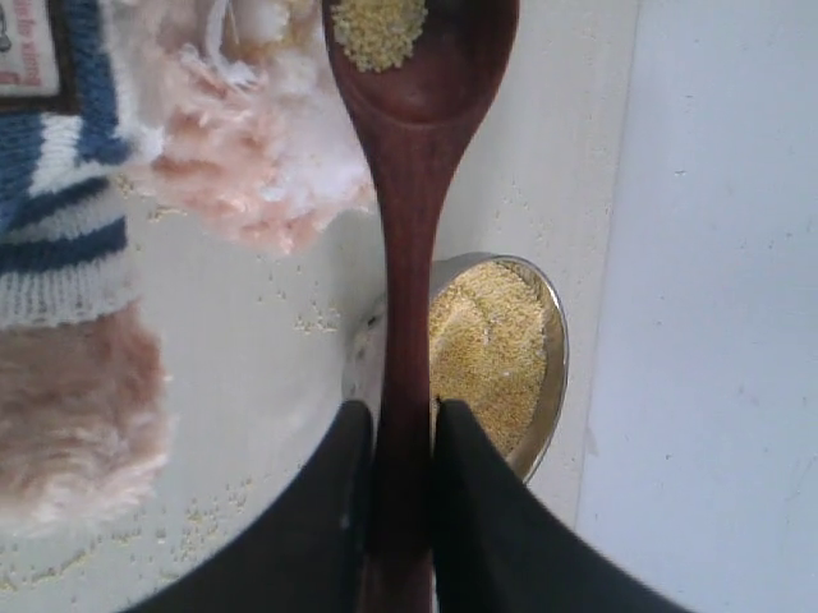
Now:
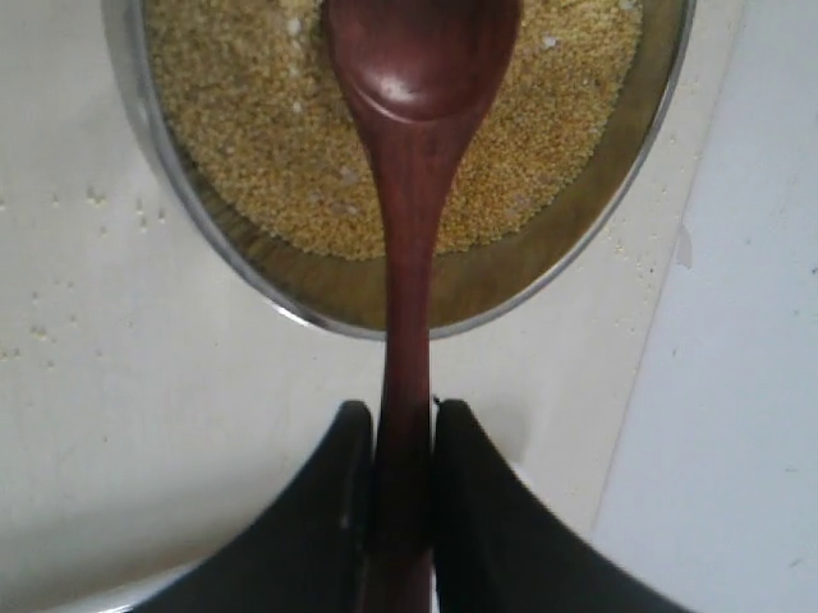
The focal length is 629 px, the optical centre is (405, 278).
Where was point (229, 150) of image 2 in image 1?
hidden
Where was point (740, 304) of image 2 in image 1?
[630, 479]
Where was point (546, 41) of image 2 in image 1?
[504, 373]
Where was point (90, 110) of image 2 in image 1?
[303, 426]
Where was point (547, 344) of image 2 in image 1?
hidden
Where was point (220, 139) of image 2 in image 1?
hidden
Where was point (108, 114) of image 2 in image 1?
[309, 426]
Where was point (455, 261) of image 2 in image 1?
hidden
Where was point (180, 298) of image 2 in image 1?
hidden
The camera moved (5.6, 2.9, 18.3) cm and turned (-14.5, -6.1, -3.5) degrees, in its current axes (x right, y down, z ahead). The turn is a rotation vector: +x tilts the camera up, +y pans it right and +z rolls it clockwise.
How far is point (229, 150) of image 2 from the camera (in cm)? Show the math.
Match in image 1: hidden, so can't triangulate
Depth by eye ≈ 12.7 cm
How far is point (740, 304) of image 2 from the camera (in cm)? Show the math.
Match in image 1: (630, 479)
Lens distortion: small
With the camera's turn undone = (630, 479) rotated by (14.5, 6.1, 3.5) degrees = (687, 333)
Disparity in x = 687 - 740 = -53 px
Pixels from centre = 687 - 405 = 282 px
Depth = (focal length · move right - pixels from centre · move ahead) / disparity = (629 · 5.6 - 282 · 18.3) / (-53) = (3522.4 - 5160.6) / (-53) = -1638.2 / (-53) = 30.9 cm
